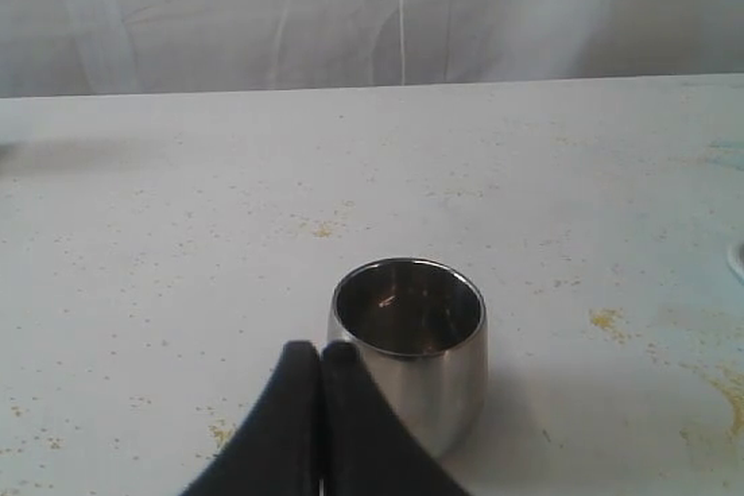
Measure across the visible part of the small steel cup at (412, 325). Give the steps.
Physical size ≈ 8.4 cm
Opposite edges: (361, 267), (482, 404)
Size in pixels = √((482 − 361)² + (404 − 267)²) = 183 px
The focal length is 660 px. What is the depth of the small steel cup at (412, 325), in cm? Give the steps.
Depth = focal length × physical size ÷ size in pixels = 660 × 8.4 ÷ 183 = 30.3 cm
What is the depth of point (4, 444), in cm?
32.4
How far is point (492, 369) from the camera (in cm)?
35.2
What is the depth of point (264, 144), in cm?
60.4
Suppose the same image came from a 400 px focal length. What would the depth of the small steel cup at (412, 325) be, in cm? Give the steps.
Depth = focal length × physical size ÷ size in pixels = 400 × 8.4 ÷ 183 = 18.4 cm
